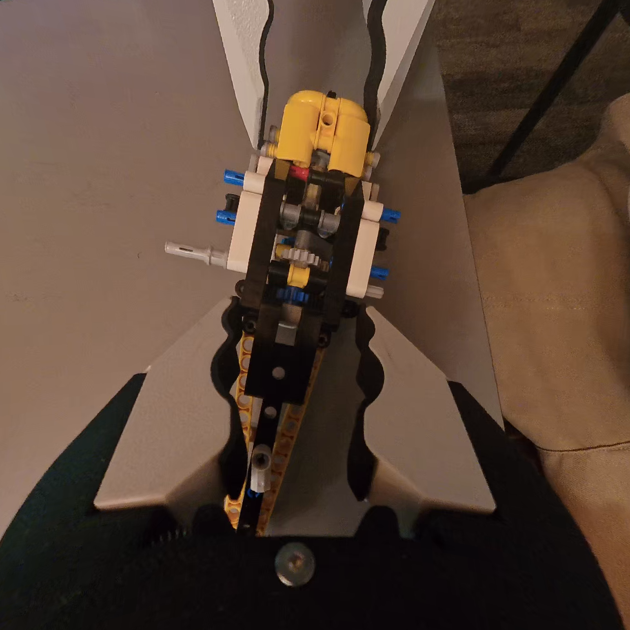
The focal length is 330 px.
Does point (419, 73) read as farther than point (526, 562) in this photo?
Yes

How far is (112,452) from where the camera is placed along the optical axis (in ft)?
0.22

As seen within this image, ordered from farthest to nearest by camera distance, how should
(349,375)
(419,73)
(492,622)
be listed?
(419,73)
(349,375)
(492,622)

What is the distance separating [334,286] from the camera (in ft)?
0.43

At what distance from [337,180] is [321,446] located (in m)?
0.13

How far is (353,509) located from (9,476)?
0.18 metres

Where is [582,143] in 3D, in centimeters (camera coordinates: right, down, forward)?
(79.3, -50.4, 105.9)

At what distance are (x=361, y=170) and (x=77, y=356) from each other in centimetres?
18.0

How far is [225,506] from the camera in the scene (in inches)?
5.19

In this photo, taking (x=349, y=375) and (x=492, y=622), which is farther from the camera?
(x=349, y=375)

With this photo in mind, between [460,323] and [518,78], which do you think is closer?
[460,323]

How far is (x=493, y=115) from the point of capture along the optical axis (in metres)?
1.10

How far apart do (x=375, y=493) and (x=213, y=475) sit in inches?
1.38

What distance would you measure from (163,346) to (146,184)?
108 millimetres

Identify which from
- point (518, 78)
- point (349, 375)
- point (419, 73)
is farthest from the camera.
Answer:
point (518, 78)

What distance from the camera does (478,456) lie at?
0.07 m

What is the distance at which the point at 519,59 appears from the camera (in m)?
1.16

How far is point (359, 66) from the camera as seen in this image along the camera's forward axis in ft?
0.77

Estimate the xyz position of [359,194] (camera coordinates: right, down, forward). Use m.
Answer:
(0.018, -0.049, 0.141)

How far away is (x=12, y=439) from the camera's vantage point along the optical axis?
0.17 metres

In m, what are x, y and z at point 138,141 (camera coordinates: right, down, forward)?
(-0.117, -0.113, 0.222)

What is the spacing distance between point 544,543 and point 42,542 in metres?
0.09

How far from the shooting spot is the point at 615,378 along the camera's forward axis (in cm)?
19.1
